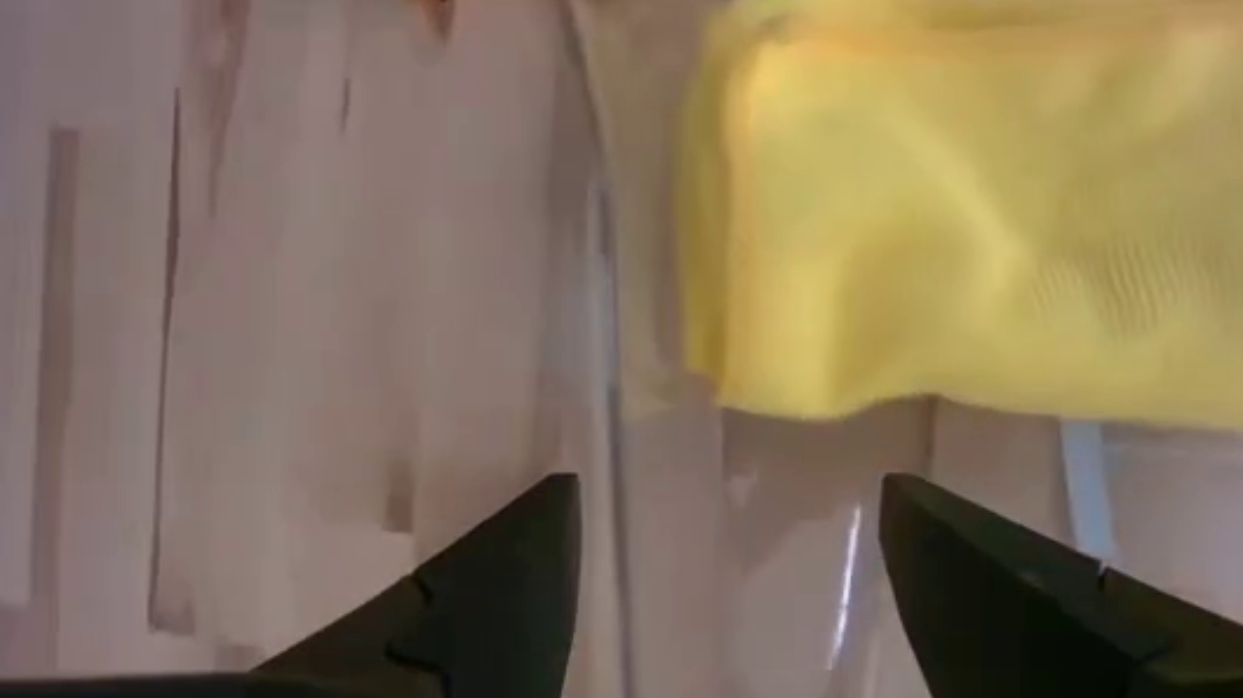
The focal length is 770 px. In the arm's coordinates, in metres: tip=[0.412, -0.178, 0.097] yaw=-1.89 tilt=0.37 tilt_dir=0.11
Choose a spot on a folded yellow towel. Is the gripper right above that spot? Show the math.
Folded yellow towel: pixel (1035, 179)
Spot straight below the gripper: (774, 439)
Gap right in the image ≈ 0.053 m
Gap up in the image ≈ 0.057 m
Image right, in the arm's axes = (cos(yaw), sin(yaw)) = (cos(-1.89), sin(-1.89)) = (-0.314, -0.949)
Image up, in the arm's axes = (-sin(yaw), cos(yaw)) = (0.949, -0.314)
Move = gap right × image right + gap up × image up = 0.053 × (-0.314, -0.949) + 0.057 × (0.949, -0.314) = (0.037, -0.068) m
Goal = tip + move = (0.412, -0.178) + (0.037, -0.068) = (0.449, -0.246) m
Length of the move = √(0.037² + (-0.068)²) = 0.077 m
Lined up (within 0.02 m)? 0.077 ≥ 0.02, so no
